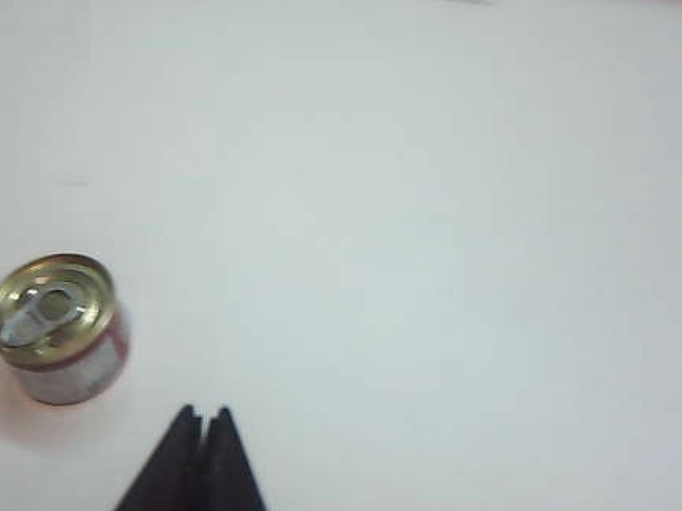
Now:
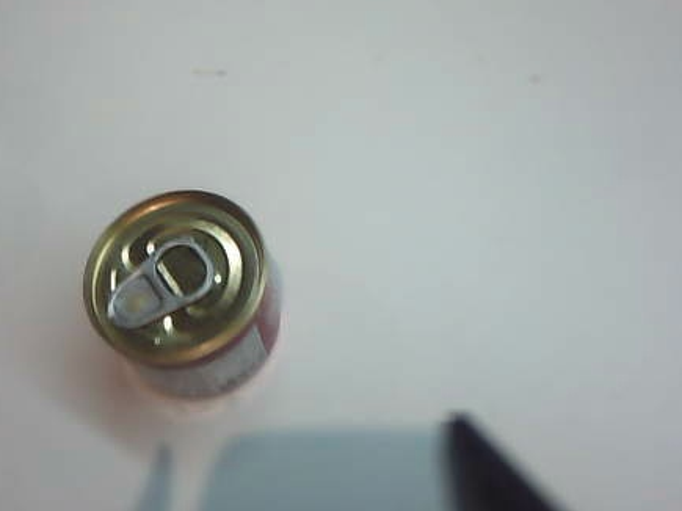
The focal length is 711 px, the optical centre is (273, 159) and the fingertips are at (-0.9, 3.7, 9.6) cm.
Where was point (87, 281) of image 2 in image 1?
out of view
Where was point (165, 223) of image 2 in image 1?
[44, 277]
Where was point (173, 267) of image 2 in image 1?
[49, 304]
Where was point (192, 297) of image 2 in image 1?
[62, 321]
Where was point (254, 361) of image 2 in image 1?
[112, 368]
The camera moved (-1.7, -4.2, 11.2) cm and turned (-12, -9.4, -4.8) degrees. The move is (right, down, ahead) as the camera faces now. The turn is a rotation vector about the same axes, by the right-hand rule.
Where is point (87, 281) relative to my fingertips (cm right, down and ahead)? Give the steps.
Match in image 1: out of view, so can't triangulate
Depth by eye ~ 21.1 cm
Right of the camera = (x - centre x) * depth / focal length = (87 - 273) * 21.1 / 711 = -5.5 cm
Down from the camera = (y - centre y) * depth / focal length = (281 - 159) * 21.1 / 711 = 3.6 cm
From the fingertips = (right, down, depth) - fingertips = (-5.5, 3.6, 21.1) - (-0.9, 3.7, 9.6) = (-4.6, -0.1, 11.5) cm
Is that point where the fingertips would close? no
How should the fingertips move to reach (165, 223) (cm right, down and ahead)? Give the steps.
Match in image 1: (44, 277)
Lens distortion: small
With the camera's turn undone = (44, 277) rotated by (12, 9.4, 4.8) degrees = (167, 111)
Parallax in y = 111 - 223 = -112 px
Pixels from centre = 111 - 159 = -48 px
Depth = (focal length * move down - pixels from centre * move ahead) / parallax = (711 * (-4.2) - (-48) * 11.2) / (-112) = (-2986.2 - (-537.6)) / (-112) = -2448.6 / (-112) = 21.9 cm
Right of the camera = (x - centre x) * depth / focal length = (165 - 273) * 21.9 / 711 = -3.3 cm
Down from the camera = (y - centre y) * depth / focal length = (223 - 159) * 21.9 / 711 = 2.0 cm
From the fingertips = (right, down, depth) - fingertips = (-3.3, 2.0, 21.9) - (-0.9, 3.7, 9.6) = (-2.4, -1.7, 12.3) cm
Is that point where the fingertips would close? no
